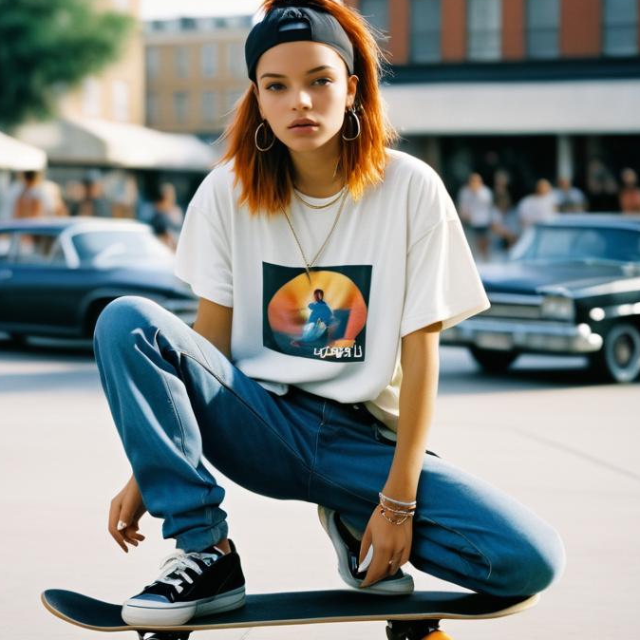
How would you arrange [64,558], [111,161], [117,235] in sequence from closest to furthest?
1. [64,558]
2. [117,235]
3. [111,161]

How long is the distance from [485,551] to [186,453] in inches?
29.4

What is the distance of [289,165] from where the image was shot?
10.8ft

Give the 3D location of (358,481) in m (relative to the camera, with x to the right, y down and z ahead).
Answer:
(0.10, 0.40, 3.08)

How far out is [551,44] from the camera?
115ft

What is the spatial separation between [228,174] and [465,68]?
33.0m

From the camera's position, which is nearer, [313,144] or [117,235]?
[313,144]

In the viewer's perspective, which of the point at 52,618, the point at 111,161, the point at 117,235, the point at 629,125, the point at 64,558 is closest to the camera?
the point at 52,618

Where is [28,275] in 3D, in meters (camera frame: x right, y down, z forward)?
(-2.93, -0.44, 12.40)

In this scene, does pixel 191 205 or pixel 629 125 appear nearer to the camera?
pixel 191 205

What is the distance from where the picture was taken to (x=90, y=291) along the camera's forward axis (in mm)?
11977

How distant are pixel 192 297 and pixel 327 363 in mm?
8676

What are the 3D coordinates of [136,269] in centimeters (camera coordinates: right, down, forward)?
(-181, -50, 1214)

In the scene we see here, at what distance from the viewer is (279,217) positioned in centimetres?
325

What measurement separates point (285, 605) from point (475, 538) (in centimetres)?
53

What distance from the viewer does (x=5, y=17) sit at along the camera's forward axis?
3754cm

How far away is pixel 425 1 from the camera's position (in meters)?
36.0

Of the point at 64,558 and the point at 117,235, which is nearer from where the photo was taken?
the point at 64,558

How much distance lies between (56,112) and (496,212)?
826 inches

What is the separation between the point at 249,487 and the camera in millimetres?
3250

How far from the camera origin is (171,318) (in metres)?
3.02

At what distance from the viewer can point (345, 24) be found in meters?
3.17

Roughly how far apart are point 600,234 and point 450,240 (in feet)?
27.6
